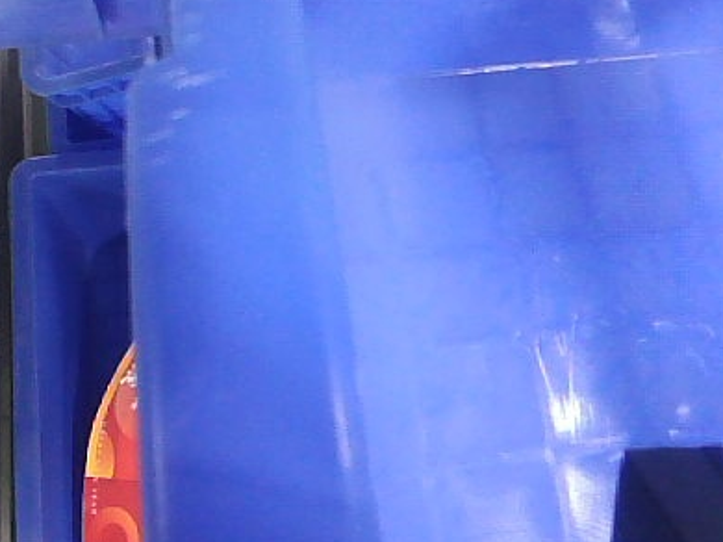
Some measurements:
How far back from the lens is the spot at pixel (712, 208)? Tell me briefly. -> The camera sees the spot at pixel (712, 208) at a depth of 12.0 in.
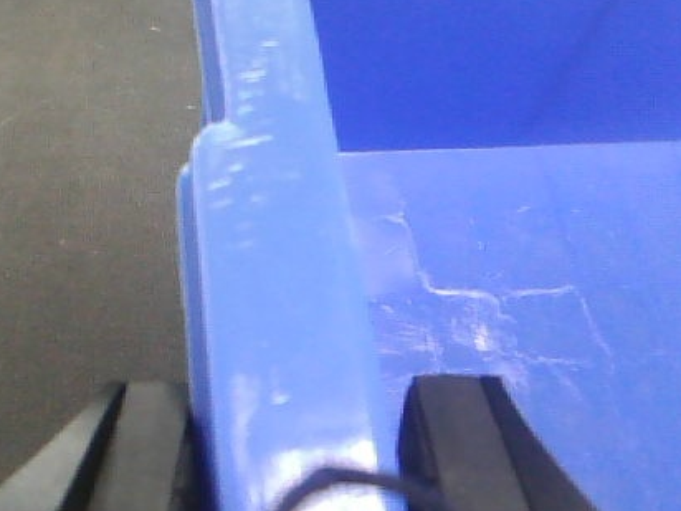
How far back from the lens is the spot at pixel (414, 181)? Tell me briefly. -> The camera sees the spot at pixel (414, 181) at a depth of 13.2 in.
